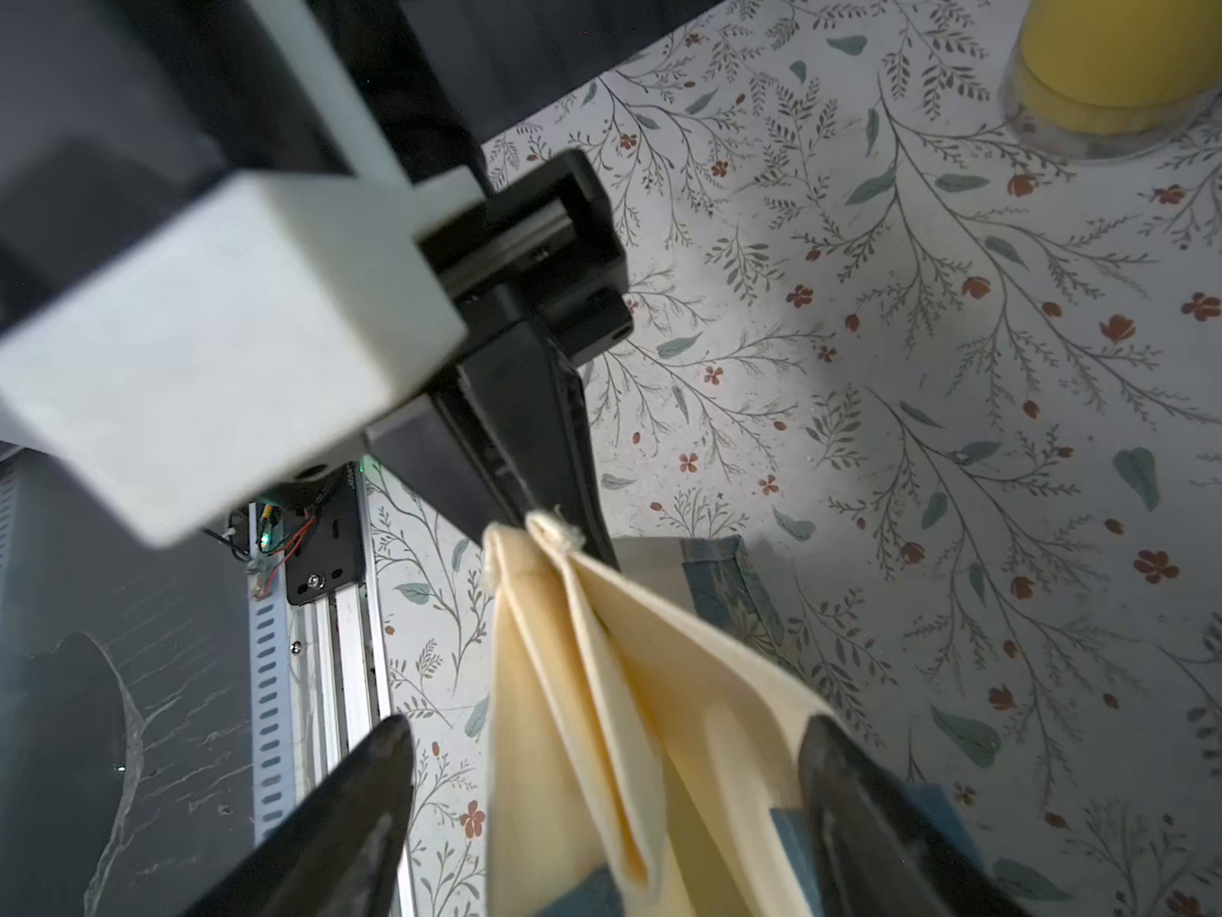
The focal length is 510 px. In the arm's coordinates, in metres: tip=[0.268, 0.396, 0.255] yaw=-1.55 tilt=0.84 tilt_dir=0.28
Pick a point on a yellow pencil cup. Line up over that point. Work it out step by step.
Yellow pencil cup: pixel (1120, 68)
Going straight down, the gripper lands at: (615, 743)
Offset right in the image: about 0.233 m
Offset up in the image: about 0.285 m
Image right, in the arm's axes = (cos(yaw), sin(yaw)) = (cos(-1.55), sin(-1.55)) = (0.021, -1.000)
Image up, in the arm's axes = (-sin(yaw), cos(yaw)) = (1.000, 0.021)
Move = offset right * image right + offset up * image up = 0.233 * (0.021, -1.000) + 0.285 * (1.000, 0.021) = (0.290, -0.227) m
New position = tip + move = (0.268, 0.396) + (0.290, -0.227) = (0.558, 0.169) m
Length of the move = sqrt(0.290^2 + (-0.227)^2) = 0.368 m
Lined up to begin with (within 0.02 m)? 0.368 >= 0.02, so no
